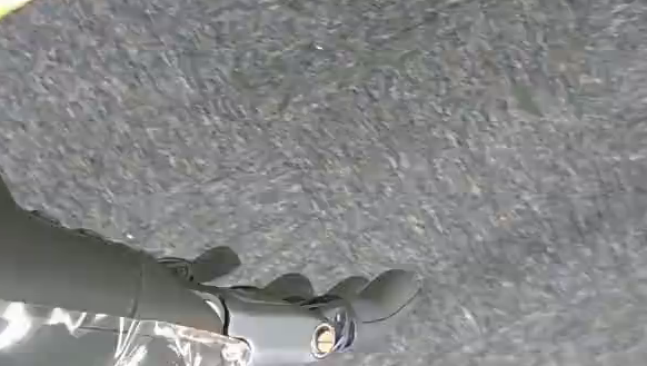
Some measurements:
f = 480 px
Camera-to-spot at [544, 77] range?
(1) 47 cm (2) 97 cm (3) 67 cm
(3)
From the camera, how far is the spot at [190, 10]?
(1) 56 cm (2) 182 cm (3) 101 cm (4) 328 cm
(1)
If I'm looking through this camera, how far away is the spot at [616, 363]?
(1) 86 cm (2) 41 cm (3) 19 cm
(1)
I want to know how far the spot at [262, 147] is from the camera.
(1) 100 cm (2) 63 cm
(2)
Is the spot at [290, 134] out past 100 cm from the camera?
(1) No (2) Yes
(1)
How far back from the lens is the spot at [528, 128]?
(1) 148 cm (2) 69 cm (3) 32 cm (4) 15 cm
(2)
distance camera the spot at [199, 97]
(1) 39 cm (2) 59 cm
(2)
Determine the distance from the spot at [190, 10] to the spot at [616, 363].
(1) 89 cm (2) 51 cm (3) 29 cm
(1)
